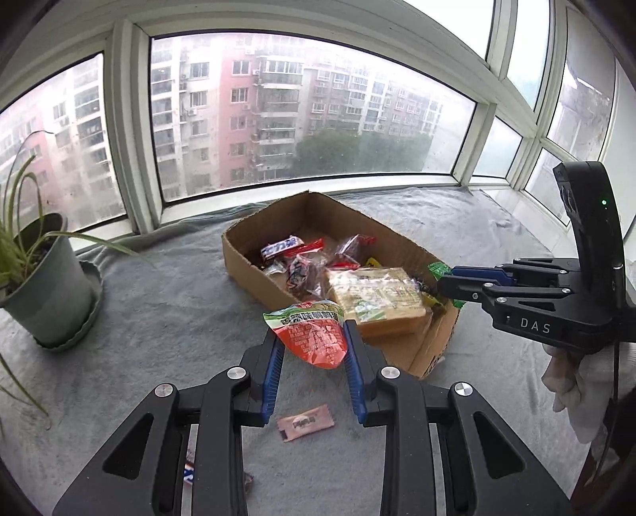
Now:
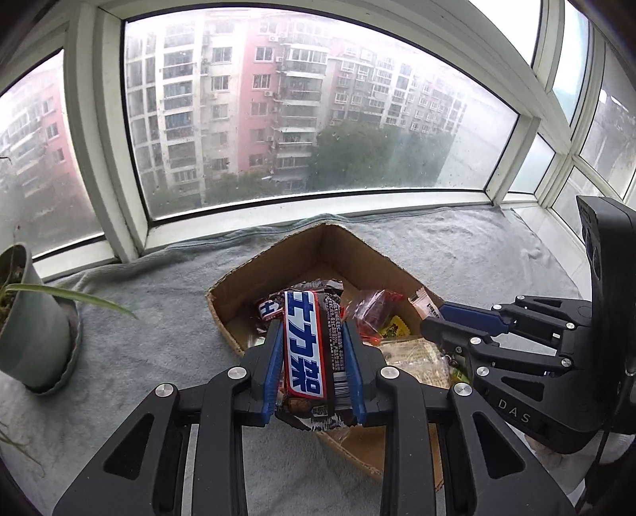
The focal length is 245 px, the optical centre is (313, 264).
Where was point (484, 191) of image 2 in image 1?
[451, 174]
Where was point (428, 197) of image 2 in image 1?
[397, 179]
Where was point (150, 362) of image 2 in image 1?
[169, 303]
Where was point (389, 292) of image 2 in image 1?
[363, 237]
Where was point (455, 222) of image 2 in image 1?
[423, 198]
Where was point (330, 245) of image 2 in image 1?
[313, 207]
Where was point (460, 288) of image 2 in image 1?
[428, 244]
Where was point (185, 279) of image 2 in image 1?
[197, 242]
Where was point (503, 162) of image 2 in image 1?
[465, 146]
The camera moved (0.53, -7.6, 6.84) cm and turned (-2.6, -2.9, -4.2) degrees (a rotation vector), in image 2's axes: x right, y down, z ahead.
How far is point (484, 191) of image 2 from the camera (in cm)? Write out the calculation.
Same point in image 1: (451, 174)
Lens distortion: too large to triangulate
Depth by eye ≈ 59.2 cm
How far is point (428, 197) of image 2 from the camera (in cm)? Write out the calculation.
Same point in image 1: (397, 179)
Lens distortion: too large to triangulate
Depth by eye ≈ 47.5 cm
